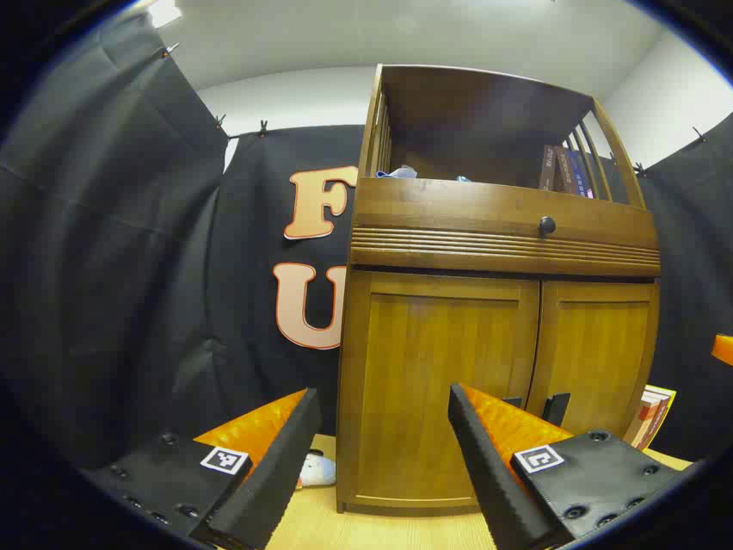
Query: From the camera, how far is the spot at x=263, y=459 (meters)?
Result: 0.07
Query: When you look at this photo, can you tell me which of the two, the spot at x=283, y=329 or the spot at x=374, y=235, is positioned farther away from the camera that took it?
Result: spot at x=283, y=329
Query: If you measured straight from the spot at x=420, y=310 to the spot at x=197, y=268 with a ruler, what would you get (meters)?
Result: 0.79
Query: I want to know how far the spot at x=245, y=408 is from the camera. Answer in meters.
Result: 0.82
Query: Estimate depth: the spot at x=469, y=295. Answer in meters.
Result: 0.34
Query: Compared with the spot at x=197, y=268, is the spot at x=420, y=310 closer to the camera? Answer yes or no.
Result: yes
